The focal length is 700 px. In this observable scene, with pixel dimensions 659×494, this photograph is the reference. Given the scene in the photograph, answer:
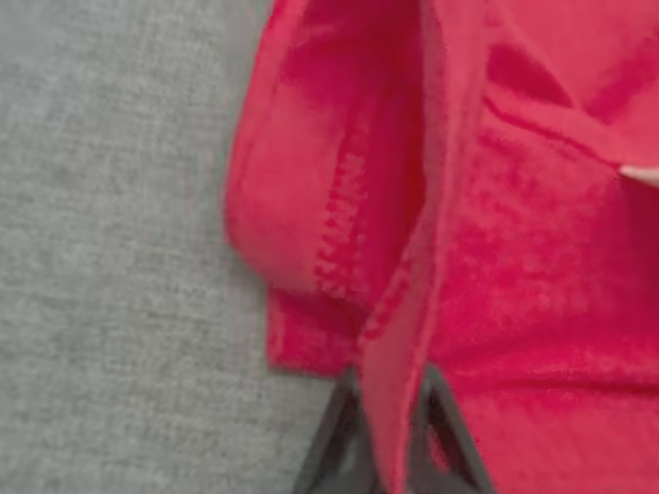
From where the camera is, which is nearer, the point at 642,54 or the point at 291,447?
the point at 291,447

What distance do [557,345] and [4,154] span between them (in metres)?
0.092

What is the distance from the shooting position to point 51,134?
0.392 ft

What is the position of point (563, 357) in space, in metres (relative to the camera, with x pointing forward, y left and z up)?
(0.107, -0.037, -0.017)

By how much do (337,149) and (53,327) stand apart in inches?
1.97

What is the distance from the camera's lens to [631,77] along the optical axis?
0.518 feet

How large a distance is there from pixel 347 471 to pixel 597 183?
0.233 ft

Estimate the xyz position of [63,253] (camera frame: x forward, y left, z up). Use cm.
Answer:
(10.7, 3.9, -0.1)

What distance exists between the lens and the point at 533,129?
12.9cm

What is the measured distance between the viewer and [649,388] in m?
0.107

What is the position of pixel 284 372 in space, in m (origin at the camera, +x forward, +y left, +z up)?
(0.102, 0.006, -0.018)

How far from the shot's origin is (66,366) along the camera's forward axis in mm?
98

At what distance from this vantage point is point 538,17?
159 millimetres

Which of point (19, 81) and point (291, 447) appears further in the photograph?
point (19, 81)

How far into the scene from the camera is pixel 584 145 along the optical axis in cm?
12.8

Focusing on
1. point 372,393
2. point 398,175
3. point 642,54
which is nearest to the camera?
point 372,393

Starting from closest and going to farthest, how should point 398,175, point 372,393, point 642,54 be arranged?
point 372,393 → point 398,175 → point 642,54

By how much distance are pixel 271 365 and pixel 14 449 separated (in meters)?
0.035

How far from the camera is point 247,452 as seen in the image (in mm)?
94

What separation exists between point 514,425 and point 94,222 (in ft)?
0.232

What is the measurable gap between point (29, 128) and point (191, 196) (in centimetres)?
2.8

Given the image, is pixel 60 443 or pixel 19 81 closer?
pixel 60 443

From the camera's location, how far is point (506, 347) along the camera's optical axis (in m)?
0.106
